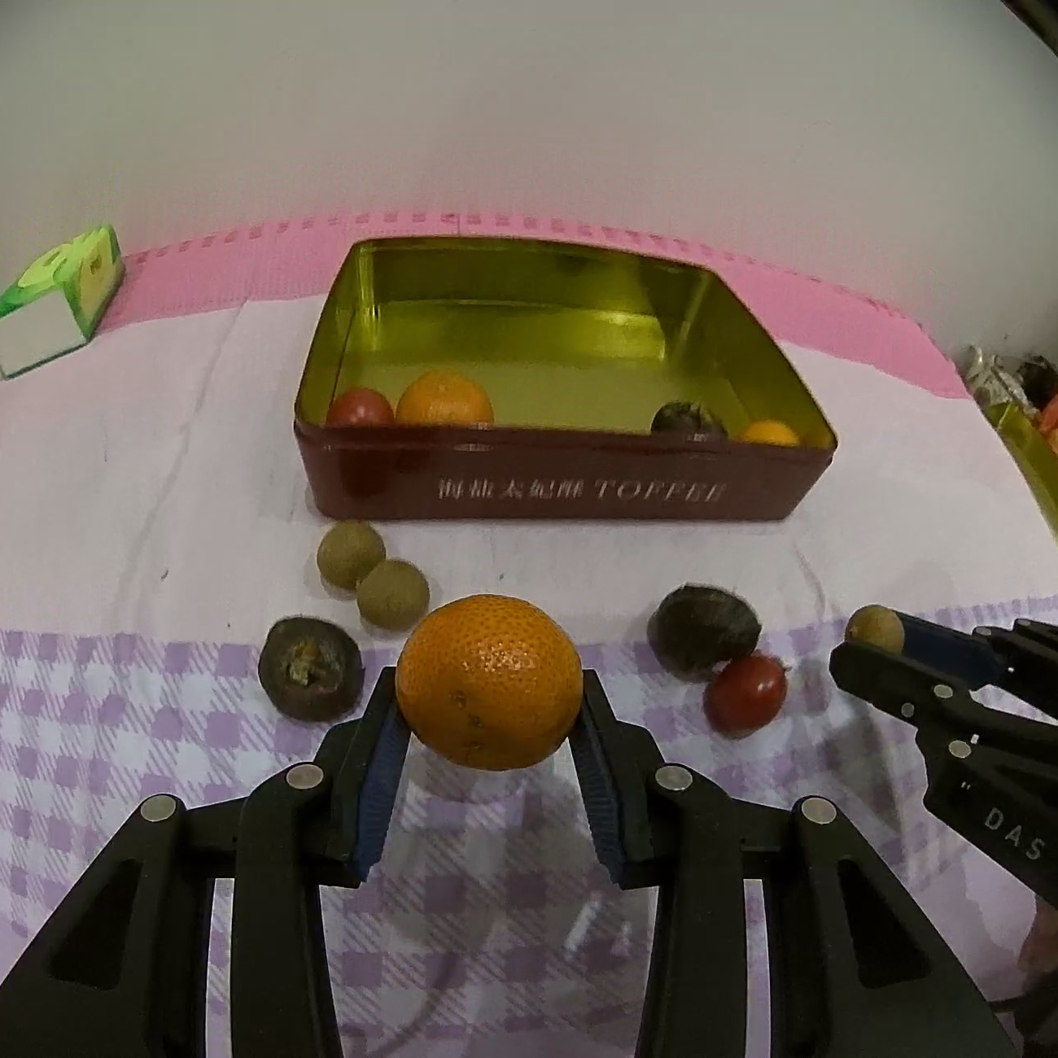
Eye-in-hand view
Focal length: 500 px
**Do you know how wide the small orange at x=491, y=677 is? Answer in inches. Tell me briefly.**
Close to 1.5 inches.

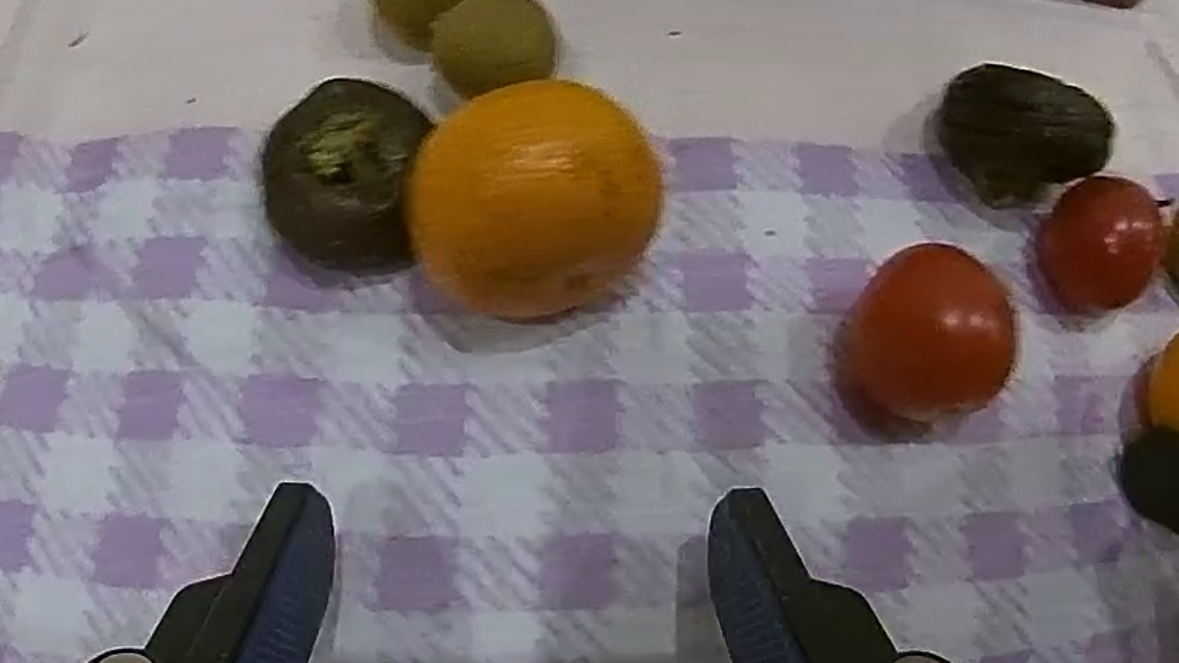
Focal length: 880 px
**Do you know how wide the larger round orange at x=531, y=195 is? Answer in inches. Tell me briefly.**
Close to 1.6 inches.

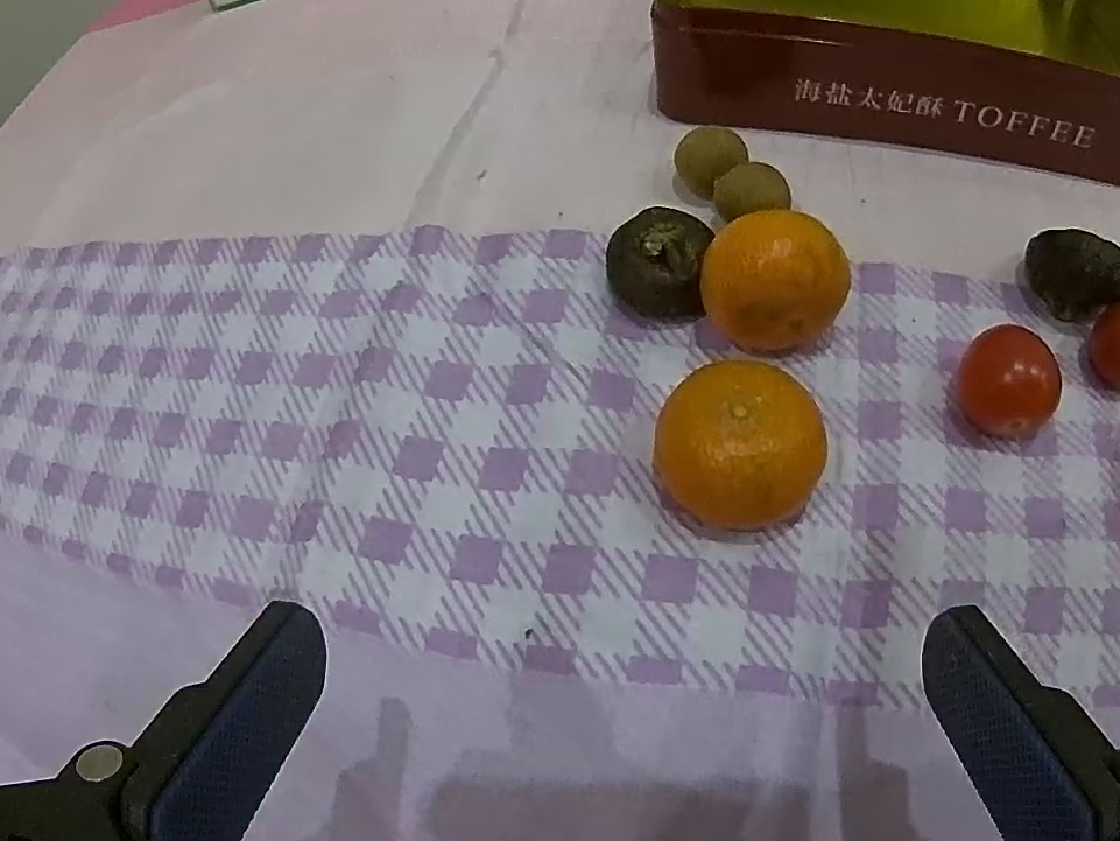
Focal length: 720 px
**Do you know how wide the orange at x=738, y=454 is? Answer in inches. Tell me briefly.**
Close to 1.7 inches.

